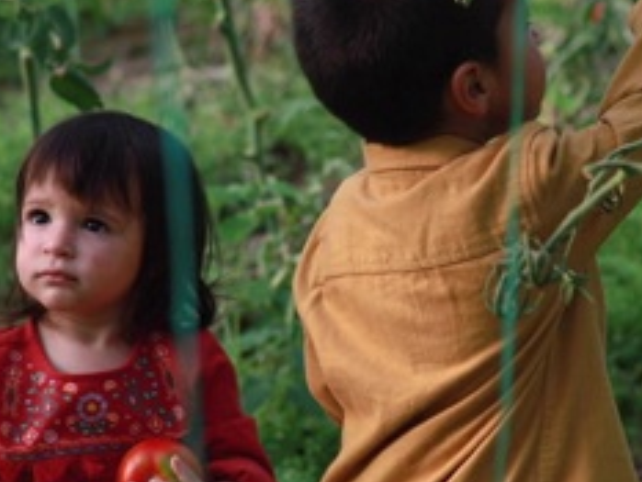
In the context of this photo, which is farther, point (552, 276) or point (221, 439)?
point (221, 439)

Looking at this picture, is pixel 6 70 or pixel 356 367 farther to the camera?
pixel 6 70

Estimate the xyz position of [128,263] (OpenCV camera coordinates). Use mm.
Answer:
(-197, 23, 2352)

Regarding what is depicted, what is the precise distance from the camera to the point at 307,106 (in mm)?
3725

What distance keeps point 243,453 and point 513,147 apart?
0.51m

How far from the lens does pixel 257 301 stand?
3439mm

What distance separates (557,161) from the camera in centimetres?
201

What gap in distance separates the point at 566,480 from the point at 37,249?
60 cm

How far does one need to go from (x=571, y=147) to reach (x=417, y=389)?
0.91 ft

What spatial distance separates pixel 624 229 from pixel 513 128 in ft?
7.18

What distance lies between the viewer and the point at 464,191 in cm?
208

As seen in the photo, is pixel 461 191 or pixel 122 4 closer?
pixel 461 191

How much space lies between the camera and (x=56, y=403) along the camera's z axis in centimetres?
233

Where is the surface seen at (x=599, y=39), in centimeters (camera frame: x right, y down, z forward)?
(54, -39, 442)

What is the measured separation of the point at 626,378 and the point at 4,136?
1648mm

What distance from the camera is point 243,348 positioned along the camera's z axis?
3498mm

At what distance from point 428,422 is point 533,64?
347 millimetres

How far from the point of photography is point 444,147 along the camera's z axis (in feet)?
7.01

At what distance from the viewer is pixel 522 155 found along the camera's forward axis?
6.68 feet

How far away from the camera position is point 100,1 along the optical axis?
19.1 ft

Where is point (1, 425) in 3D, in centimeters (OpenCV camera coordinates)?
(-32, 19, 233)

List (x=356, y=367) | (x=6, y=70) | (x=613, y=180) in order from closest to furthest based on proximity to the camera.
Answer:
1. (x=613, y=180)
2. (x=356, y=367)
3. (x=6, y=70)

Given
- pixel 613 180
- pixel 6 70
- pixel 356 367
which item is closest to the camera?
pixel 613 180
